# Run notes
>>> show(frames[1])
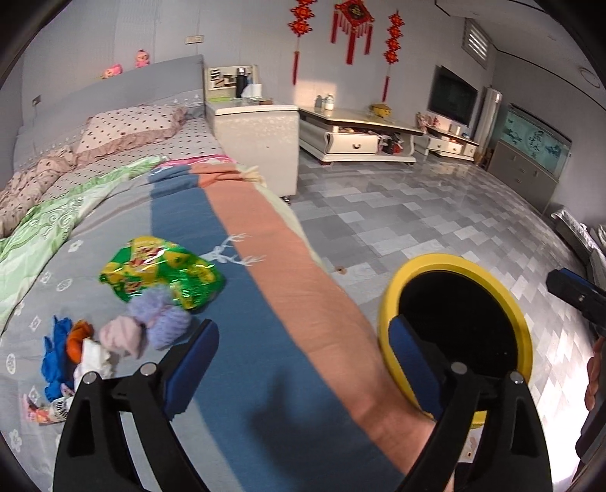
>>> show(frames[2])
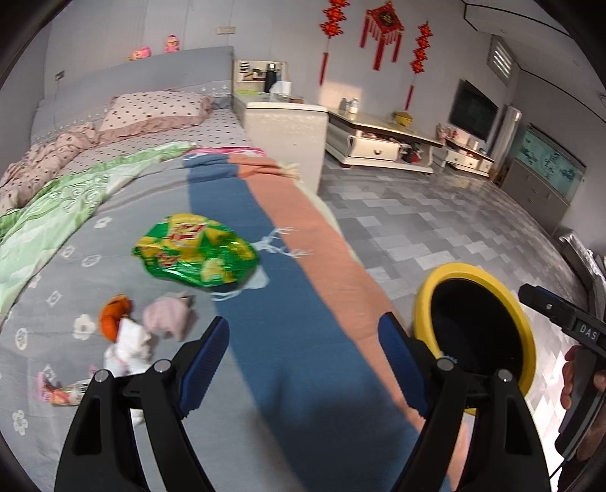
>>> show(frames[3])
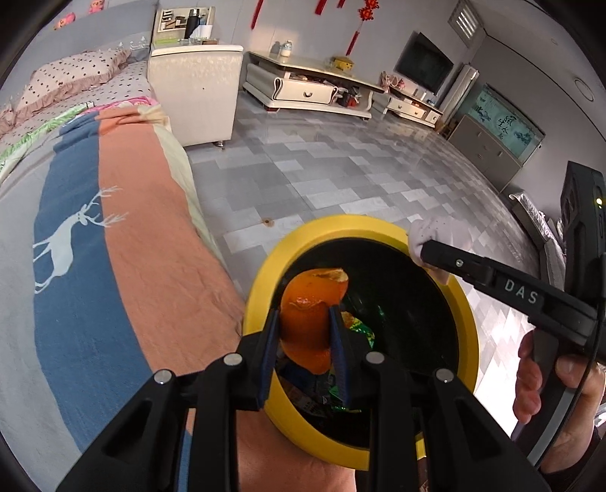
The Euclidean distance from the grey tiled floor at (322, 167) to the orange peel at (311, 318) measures 134.3 centimetres.
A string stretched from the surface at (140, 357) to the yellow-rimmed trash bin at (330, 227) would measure 22.3 centimetres.
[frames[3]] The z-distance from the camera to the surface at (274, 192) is 106.4 centimetres.
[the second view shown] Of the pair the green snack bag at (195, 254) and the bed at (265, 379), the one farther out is the green snack bag.
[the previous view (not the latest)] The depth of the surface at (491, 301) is 33.7 centimetres.
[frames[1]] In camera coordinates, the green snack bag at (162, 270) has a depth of 24.7 centimetres.
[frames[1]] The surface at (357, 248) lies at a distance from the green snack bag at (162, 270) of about 103.1 centimetres.
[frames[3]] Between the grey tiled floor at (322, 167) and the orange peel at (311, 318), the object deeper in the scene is the grey tiled floor.
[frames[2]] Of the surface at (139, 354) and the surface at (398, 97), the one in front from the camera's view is the surface at (139, 354).
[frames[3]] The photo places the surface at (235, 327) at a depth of 19.6 centimetres.
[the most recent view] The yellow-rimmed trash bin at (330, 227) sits 24.9 centimetres from the camera.
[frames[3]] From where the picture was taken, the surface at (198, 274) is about 21.0 centimetres away.
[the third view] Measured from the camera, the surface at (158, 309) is 17.1 centimetres away.
